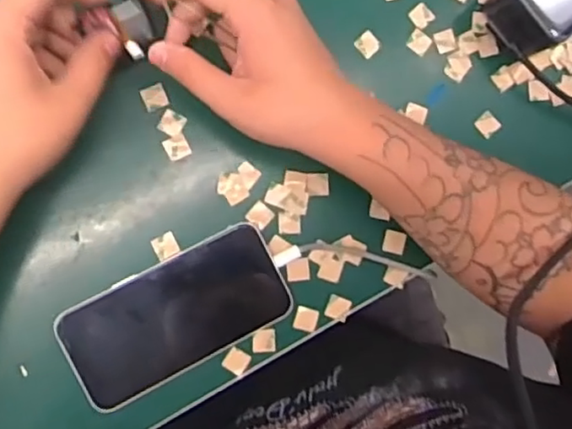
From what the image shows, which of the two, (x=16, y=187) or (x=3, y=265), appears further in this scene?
(x=3, y=265)

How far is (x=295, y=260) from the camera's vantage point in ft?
1.441

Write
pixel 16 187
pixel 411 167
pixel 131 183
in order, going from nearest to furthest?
1. pixel 16 187
2. pixel 411 167
3. pixel 131 183

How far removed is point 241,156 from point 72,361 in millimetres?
174

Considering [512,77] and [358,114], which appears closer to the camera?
[358,114]

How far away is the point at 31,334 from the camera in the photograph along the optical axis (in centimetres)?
41.5

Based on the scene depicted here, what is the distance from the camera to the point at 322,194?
1.459 ft

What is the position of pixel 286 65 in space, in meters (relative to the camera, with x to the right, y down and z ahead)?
(0.000, -0.085, 0.358)

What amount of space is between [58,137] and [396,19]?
0.254 metres

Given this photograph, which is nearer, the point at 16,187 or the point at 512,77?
the point at 16,187

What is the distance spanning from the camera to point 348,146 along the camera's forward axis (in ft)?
1.225

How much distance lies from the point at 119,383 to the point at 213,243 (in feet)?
0.355

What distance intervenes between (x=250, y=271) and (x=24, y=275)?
0.146m

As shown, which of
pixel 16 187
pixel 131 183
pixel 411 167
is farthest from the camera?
pixel 131 183

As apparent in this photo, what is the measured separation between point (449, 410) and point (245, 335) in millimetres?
164

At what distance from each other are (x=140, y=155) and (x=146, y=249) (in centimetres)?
6.3

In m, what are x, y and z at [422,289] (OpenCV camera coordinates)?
(0.138, 0.076, 0.641)

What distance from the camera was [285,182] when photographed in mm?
442

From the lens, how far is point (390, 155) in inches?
14.79

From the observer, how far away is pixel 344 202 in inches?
17.62

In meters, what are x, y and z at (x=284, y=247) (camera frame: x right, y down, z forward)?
(-0.001, 0.023, 0.437)

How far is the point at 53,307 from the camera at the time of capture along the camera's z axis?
41.8cm

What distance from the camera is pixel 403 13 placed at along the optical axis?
0.457m
